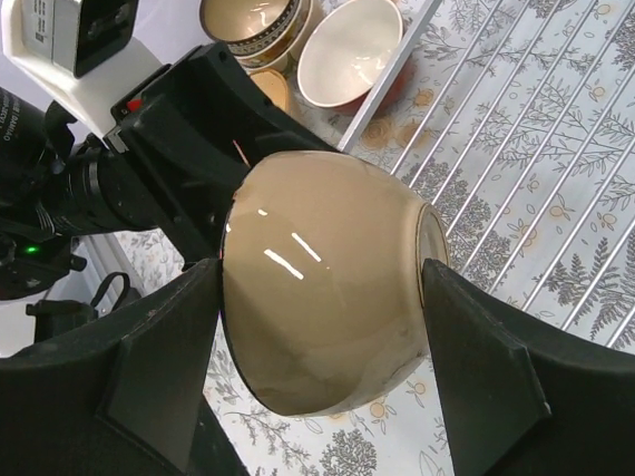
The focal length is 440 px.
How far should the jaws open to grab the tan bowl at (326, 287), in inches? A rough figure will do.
3 in
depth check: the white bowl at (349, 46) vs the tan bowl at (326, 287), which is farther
The white bowl
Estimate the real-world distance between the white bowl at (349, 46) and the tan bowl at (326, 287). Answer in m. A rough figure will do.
0.37 m
